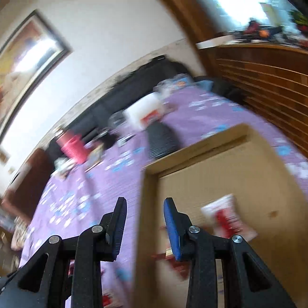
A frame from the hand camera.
The camera sees the sachet at (x=229, y=219) at a depth of 0.137 m.
Point (x=86, y=179) has a depth from the camera of 0.420 m.
Point (x=152, y=247) is at a depth of 0.174 m.
The depth of point (x=230, y=180) is 0.196 m.
From where the picture was taken, point (x=146, y=71) is about 1.278 m away.
